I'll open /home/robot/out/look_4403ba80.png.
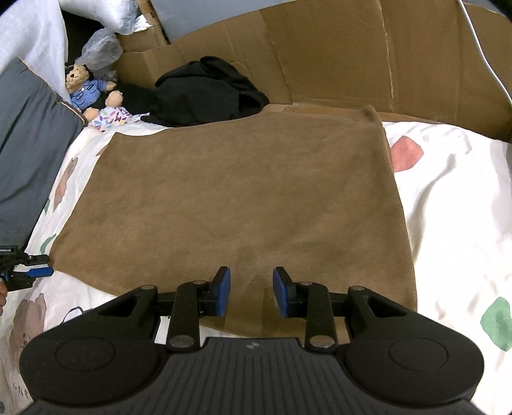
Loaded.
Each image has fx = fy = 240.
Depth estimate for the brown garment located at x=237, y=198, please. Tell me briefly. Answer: Maybe 0.280 meters.
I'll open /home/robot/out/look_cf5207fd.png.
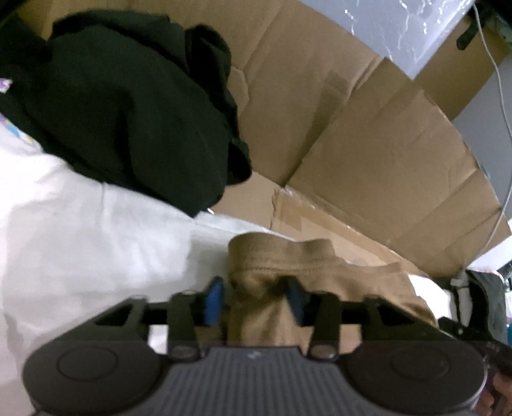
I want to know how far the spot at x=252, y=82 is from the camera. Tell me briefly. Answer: 0.241 meters, roughly.
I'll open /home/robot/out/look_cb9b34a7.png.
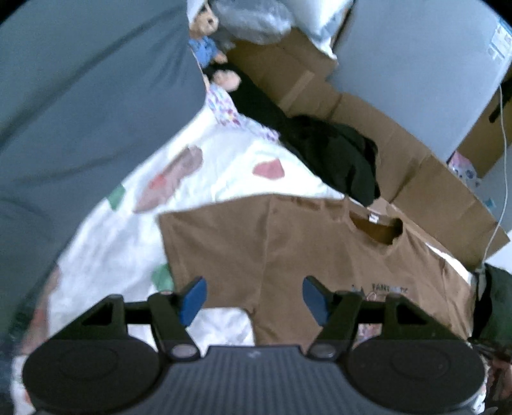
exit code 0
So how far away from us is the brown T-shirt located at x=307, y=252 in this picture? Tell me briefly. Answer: Somewhere near 0.434 meters.
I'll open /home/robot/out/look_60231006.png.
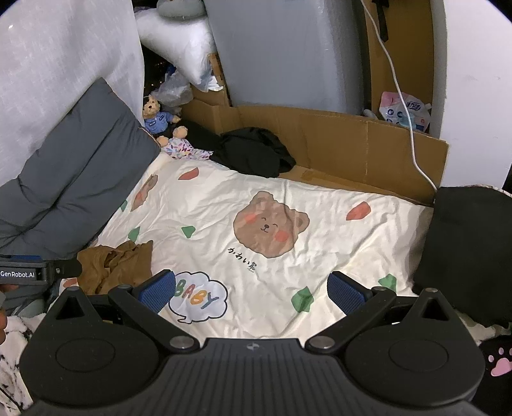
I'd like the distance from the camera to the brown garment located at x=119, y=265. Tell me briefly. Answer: That's 0.588 meters.
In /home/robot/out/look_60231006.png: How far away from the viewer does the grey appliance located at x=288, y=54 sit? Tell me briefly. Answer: Roughly 0.608 meters.
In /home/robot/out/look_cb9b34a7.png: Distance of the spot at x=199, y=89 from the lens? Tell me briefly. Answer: About 0.396 meters from the camera.
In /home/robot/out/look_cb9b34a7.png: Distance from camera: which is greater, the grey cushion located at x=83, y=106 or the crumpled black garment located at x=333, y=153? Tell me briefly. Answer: The crumpled black garment is more distant.
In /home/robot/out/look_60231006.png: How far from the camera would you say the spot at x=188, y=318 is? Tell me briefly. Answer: It's 0.499 meters away.
